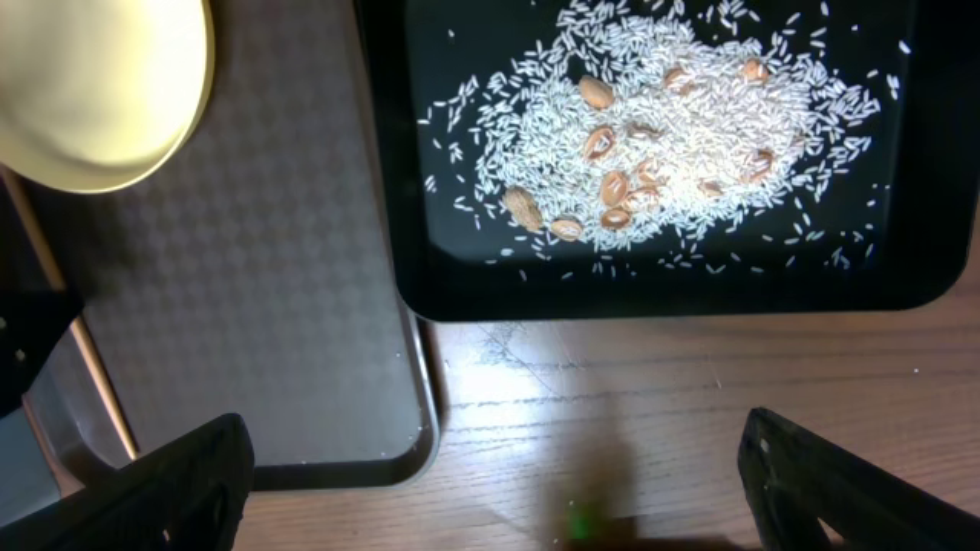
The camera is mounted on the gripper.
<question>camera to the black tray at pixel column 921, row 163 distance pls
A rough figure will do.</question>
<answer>Approximately 0.24 m.</answer>
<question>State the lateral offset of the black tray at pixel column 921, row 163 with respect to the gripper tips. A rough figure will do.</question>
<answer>Right: 0.21 m.</answer>
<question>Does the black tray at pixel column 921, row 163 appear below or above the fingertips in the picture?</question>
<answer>Above.</answer>
